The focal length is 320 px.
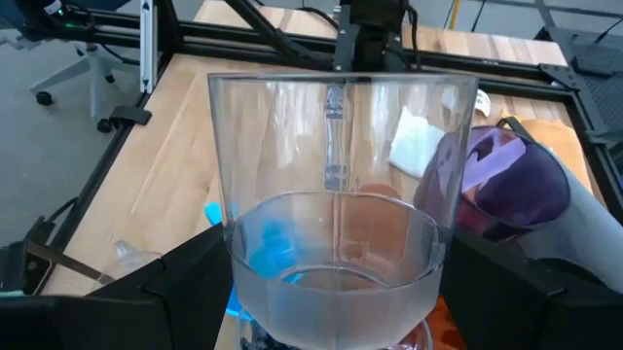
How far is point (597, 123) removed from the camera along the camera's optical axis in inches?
20.52

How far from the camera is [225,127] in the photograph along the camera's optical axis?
0.081m

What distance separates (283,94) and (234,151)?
2.2cm

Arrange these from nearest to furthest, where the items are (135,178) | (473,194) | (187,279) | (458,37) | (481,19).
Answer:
(187,279) → (473,194) → (135,178) → (458,37) → (481,19)

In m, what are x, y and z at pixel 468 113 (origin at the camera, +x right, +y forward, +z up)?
(0.039, 0.077, 0.016)

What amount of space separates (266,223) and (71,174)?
5.485ft

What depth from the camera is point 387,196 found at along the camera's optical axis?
0.076 metres

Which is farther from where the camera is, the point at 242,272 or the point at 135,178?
the point at 135,178

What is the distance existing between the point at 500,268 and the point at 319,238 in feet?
0.136

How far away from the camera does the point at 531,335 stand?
63mm

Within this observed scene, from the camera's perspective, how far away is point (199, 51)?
1.899ft

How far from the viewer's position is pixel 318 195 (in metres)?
0.076

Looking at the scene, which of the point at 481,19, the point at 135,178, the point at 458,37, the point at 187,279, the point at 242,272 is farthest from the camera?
the point at 481,19

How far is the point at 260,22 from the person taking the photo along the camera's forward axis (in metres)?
0.516

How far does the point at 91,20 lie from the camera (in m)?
0.595

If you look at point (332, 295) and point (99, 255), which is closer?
point (332, 295)

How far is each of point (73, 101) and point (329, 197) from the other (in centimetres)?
199.7

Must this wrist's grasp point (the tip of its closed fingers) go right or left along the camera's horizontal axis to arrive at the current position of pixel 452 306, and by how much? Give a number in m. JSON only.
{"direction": "right", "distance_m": 0.031}

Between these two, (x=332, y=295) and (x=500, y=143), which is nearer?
(x=332, y=295)

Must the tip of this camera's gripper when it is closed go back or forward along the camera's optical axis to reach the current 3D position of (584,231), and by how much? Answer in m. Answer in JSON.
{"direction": "forward", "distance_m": 0.130}

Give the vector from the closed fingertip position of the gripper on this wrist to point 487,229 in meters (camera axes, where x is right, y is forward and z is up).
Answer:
(0.117, 0.116, -0.019)

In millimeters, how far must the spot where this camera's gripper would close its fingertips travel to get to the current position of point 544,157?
235

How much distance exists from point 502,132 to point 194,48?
0.528 m

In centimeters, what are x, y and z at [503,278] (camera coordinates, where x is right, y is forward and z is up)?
(4.3, 6.9, -2.2)

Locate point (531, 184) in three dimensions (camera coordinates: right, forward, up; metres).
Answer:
(0.186, 0.261, -0.006)

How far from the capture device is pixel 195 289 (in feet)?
0.236

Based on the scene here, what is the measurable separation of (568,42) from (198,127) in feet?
3.678
